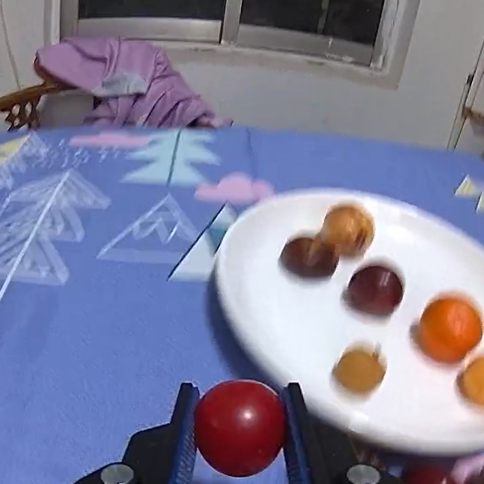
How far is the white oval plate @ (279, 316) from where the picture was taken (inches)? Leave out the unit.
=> 11.0
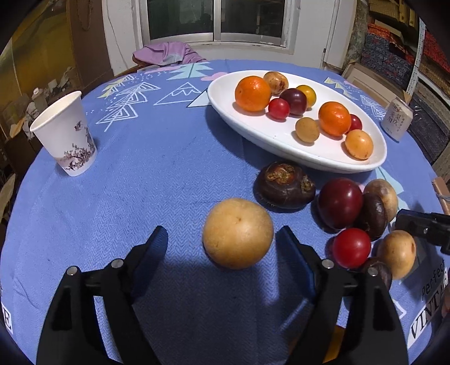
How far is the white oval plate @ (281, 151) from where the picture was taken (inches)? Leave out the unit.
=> 5.2
